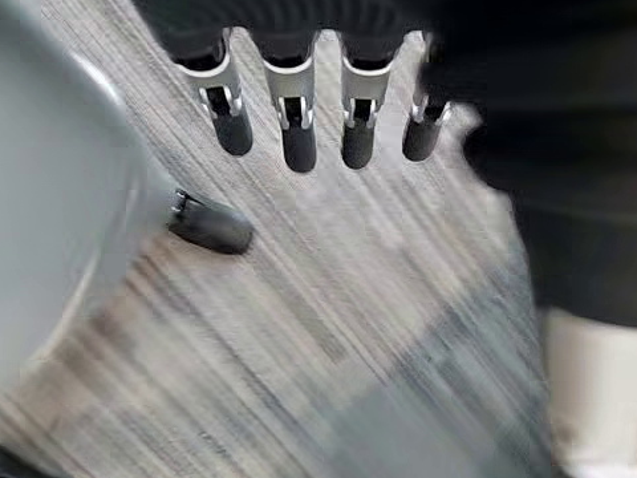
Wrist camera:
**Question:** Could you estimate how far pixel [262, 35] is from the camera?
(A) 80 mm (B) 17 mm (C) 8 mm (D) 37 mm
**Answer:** A

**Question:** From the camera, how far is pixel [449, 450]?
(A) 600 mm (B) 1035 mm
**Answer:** A

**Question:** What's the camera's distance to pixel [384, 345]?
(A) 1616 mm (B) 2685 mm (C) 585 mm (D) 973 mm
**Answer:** C

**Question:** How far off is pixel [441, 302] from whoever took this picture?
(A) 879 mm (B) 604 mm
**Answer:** B

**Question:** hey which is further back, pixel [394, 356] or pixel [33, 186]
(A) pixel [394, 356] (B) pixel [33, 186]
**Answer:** A

